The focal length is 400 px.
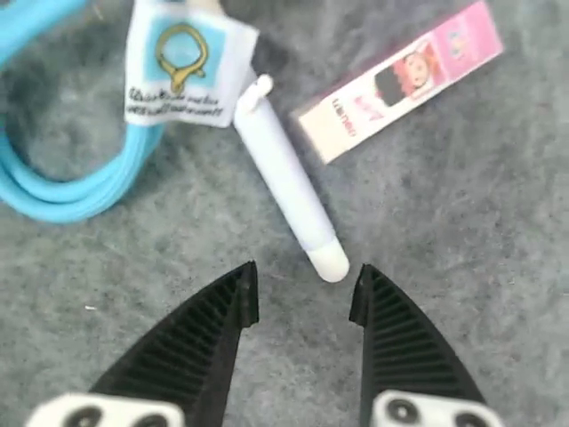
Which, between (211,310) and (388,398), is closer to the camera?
(388,398)

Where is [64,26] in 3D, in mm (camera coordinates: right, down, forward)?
(-64, -52, 112)

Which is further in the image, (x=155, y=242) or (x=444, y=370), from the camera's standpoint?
(x=155, y=242)

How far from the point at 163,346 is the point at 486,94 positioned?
12.7cm

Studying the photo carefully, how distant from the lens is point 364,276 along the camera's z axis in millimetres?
127

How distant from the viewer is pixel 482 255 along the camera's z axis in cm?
15.3

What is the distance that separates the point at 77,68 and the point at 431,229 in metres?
0.125

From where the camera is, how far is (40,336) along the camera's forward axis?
134mm

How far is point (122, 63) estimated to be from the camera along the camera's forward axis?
11.6 cm

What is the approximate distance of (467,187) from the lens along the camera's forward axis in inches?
5.67

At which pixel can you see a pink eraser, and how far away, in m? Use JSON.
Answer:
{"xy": [400, 79], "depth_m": 0.112}

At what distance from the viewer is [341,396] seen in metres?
0.159

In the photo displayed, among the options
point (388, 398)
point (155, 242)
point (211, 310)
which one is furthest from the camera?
point (155, 242)

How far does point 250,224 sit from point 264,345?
4.7cm

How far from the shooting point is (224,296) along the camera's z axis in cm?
11.5

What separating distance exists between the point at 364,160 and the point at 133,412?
0.323ft

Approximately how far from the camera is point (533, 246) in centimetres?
15.5

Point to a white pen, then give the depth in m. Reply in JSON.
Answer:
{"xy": [289, 179], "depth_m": 0.124}

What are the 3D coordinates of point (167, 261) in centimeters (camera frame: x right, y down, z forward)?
(-4.2, 1.6, 13.4)
